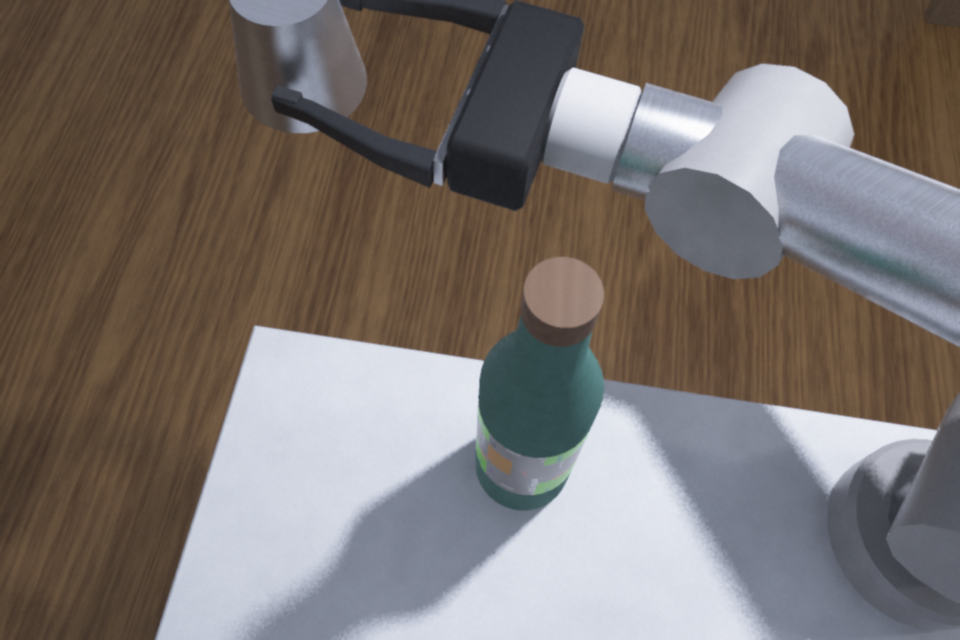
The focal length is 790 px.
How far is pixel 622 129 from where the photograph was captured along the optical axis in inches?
16.90

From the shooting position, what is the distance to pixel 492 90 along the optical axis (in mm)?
437

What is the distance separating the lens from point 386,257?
5.218ft

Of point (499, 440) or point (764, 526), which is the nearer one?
point (499, 440)

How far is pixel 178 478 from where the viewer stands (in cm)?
138.6

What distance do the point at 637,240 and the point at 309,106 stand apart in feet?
4.08

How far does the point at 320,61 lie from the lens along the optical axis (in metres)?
0.46

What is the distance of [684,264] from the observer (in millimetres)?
1597

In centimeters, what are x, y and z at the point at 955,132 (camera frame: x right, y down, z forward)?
(105.6, -41.6, 176.0)

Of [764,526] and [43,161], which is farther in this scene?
[43,161]

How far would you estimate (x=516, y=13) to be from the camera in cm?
46.1

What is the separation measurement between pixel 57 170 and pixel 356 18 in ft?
2.45

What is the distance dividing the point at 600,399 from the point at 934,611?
23.7 centimetres

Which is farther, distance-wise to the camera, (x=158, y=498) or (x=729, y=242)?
(x=158, y=498)

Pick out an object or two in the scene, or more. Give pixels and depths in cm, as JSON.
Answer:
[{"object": "cup", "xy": [295, 57], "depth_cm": 45.1}]

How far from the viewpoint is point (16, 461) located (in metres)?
1.39

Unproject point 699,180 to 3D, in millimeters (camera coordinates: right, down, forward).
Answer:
(114, -72, 410)

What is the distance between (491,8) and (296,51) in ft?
0.40
